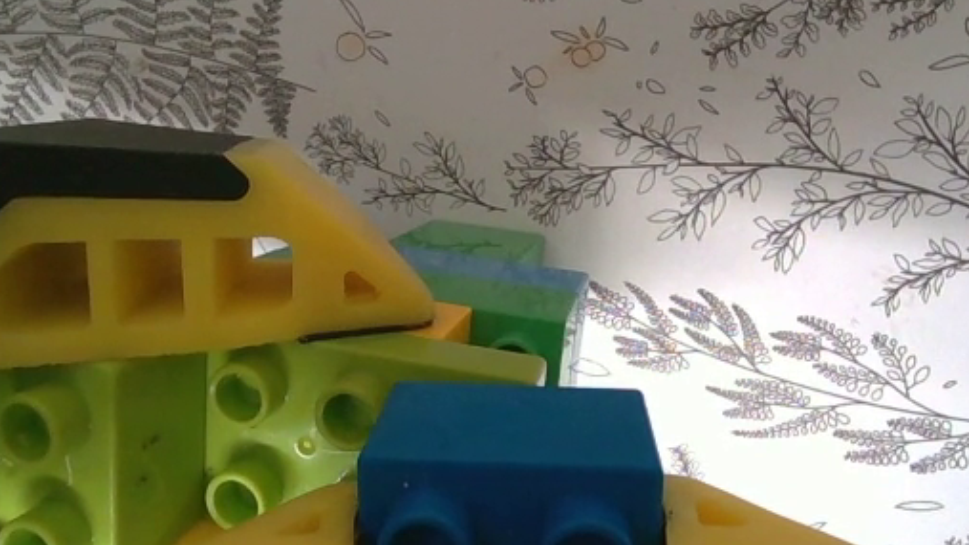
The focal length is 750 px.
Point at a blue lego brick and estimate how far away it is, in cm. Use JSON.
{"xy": [511, 521], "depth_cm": 7.6}
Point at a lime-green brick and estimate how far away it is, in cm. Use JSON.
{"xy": [60, 473], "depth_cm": 9.3}
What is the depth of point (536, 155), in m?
0.20
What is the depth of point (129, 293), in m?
0.09
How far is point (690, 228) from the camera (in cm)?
19.2
